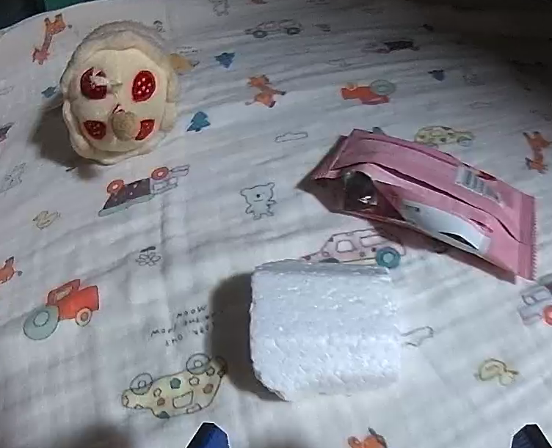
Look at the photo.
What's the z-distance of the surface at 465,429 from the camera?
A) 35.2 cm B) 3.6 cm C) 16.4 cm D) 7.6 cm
C
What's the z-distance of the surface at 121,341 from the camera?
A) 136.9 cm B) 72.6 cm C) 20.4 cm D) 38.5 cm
C
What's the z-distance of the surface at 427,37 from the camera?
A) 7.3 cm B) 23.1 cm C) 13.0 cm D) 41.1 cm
D
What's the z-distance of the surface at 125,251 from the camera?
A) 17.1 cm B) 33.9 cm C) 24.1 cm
C
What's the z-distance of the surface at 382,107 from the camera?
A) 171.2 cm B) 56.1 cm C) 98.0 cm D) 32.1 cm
D
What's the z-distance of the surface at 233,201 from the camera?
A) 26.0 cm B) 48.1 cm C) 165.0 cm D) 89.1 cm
A
